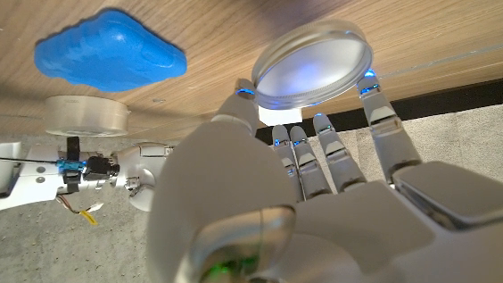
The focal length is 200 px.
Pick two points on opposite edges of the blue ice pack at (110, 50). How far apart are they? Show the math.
Real span ~ 12.9 cm
Endpoints: (39, 71), (159, 37)
Span in the image = sqrt((159 - 39)**2 + (71 - 37)**2) = 125 px
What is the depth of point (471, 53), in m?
0.301
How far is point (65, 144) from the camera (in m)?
0.643
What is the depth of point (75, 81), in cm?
23.1
